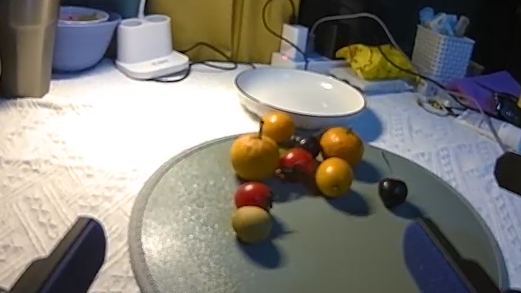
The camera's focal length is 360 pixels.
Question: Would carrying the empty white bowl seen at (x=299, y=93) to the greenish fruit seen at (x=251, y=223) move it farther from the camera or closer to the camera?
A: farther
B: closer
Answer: B: closer

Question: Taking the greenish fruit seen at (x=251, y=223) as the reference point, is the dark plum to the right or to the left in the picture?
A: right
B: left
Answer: A: right

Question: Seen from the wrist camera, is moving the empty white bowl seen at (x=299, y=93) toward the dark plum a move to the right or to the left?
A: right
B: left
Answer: A: right

